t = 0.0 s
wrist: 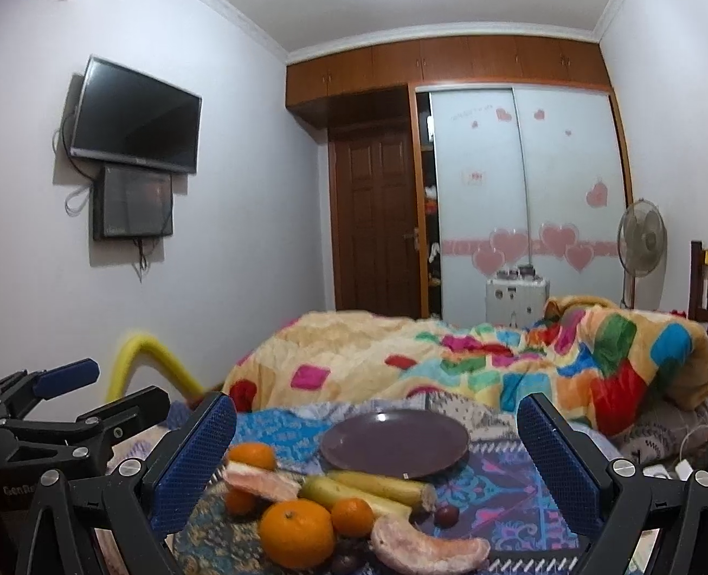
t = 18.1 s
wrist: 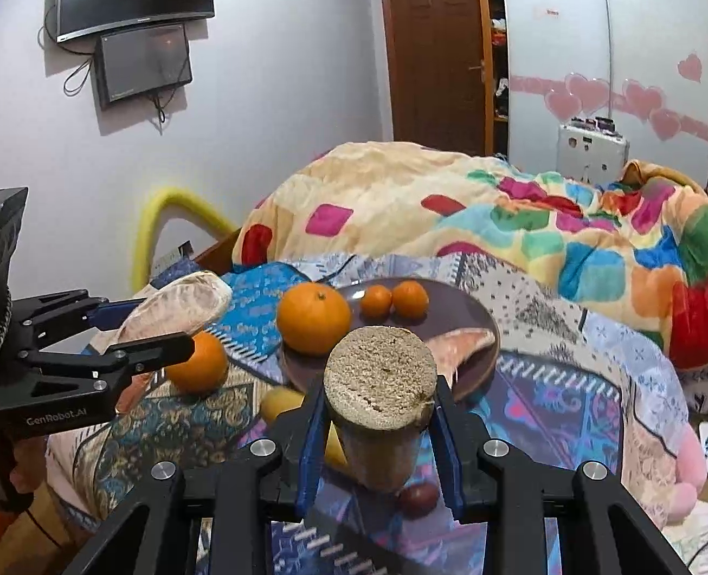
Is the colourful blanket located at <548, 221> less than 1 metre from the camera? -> Yes
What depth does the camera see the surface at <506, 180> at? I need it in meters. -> 0.84
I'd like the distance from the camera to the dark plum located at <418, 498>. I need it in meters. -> 0.17
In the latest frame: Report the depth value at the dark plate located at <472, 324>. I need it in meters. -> 0.30
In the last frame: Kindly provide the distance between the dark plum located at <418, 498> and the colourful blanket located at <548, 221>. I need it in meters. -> 0.59
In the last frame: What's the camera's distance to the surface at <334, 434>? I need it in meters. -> 0.19
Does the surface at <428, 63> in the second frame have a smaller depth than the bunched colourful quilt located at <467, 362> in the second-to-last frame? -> No
